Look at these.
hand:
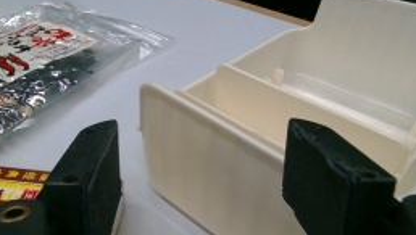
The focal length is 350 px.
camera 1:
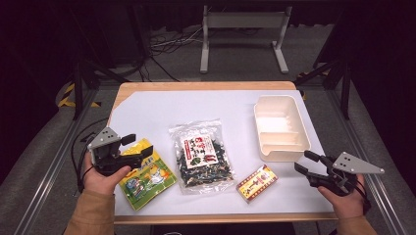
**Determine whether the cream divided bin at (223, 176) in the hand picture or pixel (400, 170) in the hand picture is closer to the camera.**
the cream divided bin at (223, 176) in the hand picture

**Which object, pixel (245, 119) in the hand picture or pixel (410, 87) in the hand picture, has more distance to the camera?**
pixel (410, 87) in the hand picture

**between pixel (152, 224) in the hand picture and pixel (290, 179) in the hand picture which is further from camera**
pixel (152, 224) in the hand picture

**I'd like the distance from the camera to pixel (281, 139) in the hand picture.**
about 243mm

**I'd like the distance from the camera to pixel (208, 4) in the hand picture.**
about 535mm

